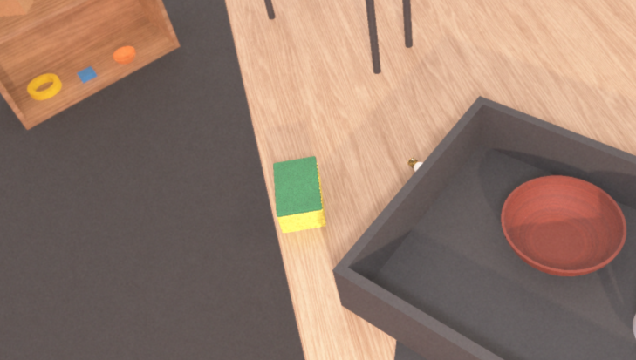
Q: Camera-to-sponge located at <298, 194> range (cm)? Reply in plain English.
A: From the lens, the sponge located at <298, 194> is about 78.2 cm away.
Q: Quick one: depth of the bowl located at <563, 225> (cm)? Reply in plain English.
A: From the viewpoint of this photo, the bowl located at <563, 225> is 73.3 cm away.
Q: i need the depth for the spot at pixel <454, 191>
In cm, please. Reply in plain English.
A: The range from the camera to the spot at pixel <454, 191> is 79.3 cm.
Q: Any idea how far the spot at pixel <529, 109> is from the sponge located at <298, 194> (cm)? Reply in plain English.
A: distance from the spot at pixel <529, 109> to the sponge located at <298, 194> is roughly 34.2 cm
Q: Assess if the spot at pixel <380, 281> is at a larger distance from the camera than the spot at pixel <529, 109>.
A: No.
